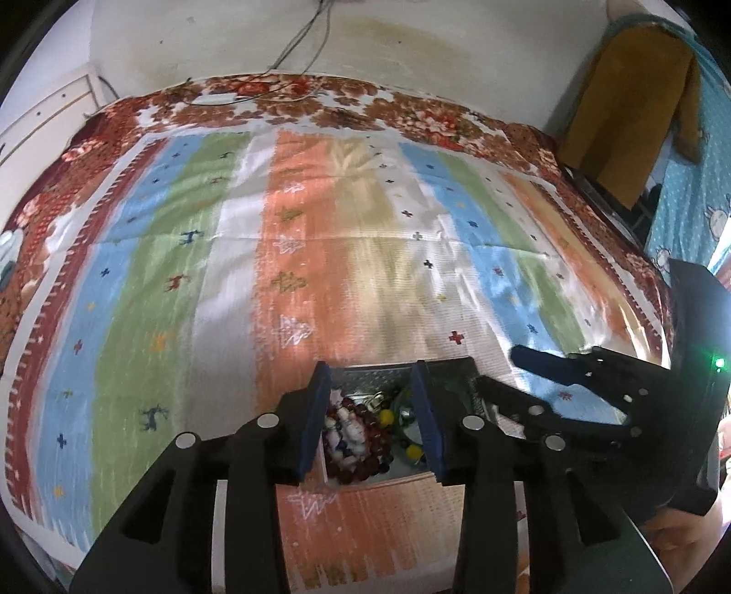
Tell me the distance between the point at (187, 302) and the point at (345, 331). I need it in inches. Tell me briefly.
Between the point at (187, 302) and the point at (345, 331), the distance is 7.2 in.
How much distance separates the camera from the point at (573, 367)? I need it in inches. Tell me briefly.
Looking through the camera, the point at (573, 367) is about 5.8 in away.
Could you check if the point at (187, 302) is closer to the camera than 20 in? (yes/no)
Yes.
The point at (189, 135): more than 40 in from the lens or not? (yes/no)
No.
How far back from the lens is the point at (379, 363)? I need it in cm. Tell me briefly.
The z-distance from the camera to the point at (379, 363) is 28.9 cm.
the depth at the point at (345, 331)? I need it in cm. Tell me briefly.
The point at (345, 331) lies at roughly 30.1 cm from the camera.
